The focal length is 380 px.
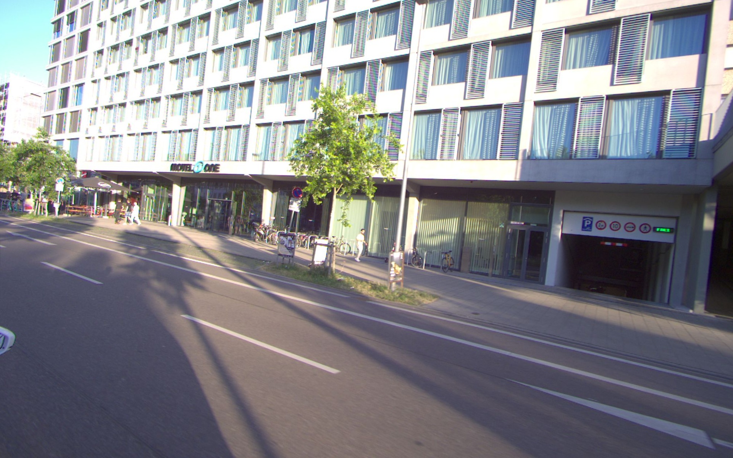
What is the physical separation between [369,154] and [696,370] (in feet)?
31.1

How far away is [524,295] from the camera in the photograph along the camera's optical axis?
13487 mm

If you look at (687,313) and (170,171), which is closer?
(687,313)

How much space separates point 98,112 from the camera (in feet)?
122

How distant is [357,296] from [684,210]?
43.5 ft

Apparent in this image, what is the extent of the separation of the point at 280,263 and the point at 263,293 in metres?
6.23

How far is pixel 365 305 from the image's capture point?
9.26m

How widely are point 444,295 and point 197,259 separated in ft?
31.7

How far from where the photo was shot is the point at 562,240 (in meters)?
18.0

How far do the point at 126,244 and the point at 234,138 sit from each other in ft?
38.2

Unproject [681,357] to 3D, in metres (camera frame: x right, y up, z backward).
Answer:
(6.34, -2.31, -7.62)

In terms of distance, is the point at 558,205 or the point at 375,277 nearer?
the point at 375,277

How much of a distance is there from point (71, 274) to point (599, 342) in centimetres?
1152

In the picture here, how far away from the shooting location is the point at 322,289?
37.2 feet

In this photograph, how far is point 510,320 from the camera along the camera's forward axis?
9.42 m

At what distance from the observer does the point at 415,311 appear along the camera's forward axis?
951 centimetres

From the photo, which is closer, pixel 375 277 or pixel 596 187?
pixel 375 277

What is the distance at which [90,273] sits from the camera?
28.1 ft

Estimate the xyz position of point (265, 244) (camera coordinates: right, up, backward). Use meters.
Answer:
(-6.46, -0.31, -23.66)

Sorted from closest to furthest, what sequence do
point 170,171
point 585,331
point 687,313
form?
point 585,331 < point 687,313 < point 170,171

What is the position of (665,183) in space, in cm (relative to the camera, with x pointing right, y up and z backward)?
(1043, 189, -1322)

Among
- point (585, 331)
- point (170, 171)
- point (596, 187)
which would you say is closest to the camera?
point (585, 331)

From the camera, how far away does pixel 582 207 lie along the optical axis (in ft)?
54.1
